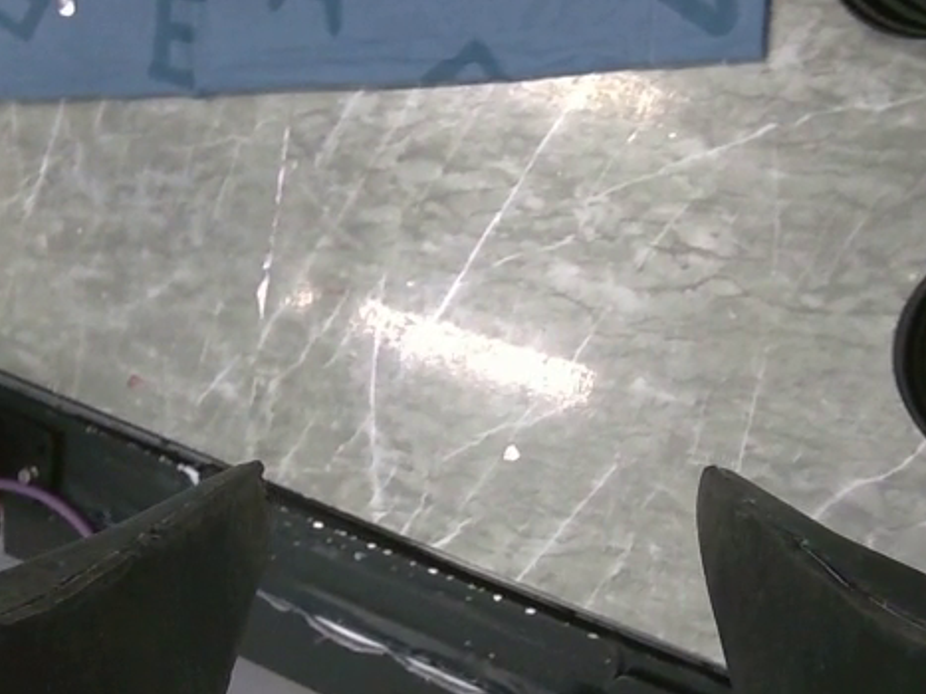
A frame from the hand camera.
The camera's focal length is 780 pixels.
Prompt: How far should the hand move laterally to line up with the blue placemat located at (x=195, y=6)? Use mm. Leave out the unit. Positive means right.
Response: -175

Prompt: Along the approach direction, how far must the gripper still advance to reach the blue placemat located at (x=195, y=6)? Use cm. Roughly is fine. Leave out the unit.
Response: 37

